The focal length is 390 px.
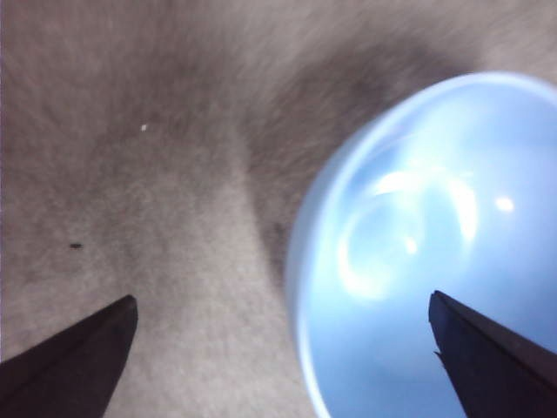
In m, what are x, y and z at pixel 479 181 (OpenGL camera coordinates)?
(0.081, 0.012, -0.166)

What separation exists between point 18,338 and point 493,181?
0.188 m

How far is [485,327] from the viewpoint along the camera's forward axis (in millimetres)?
97

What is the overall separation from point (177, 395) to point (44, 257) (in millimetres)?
73

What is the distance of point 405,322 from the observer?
16.9 centimetres

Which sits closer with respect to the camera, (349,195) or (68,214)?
(68,214)

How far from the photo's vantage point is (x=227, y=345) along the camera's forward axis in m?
0.161

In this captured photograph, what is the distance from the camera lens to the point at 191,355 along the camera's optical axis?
15.7 centimetres

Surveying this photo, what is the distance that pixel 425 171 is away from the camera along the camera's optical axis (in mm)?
165

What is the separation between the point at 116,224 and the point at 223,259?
4.1cm

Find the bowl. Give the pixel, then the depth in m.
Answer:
(426, 252), 0.172 m

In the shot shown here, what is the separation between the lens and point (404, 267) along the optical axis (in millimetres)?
170

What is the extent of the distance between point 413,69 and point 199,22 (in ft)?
0.310

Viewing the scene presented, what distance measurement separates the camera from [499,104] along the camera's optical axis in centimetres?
13.9

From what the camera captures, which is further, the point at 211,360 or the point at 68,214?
the point at 211,360

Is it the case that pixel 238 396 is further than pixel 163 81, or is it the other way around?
pixel 238 396

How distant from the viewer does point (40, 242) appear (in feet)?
0.444

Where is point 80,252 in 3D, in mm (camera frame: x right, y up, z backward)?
(-72, -15, -140)
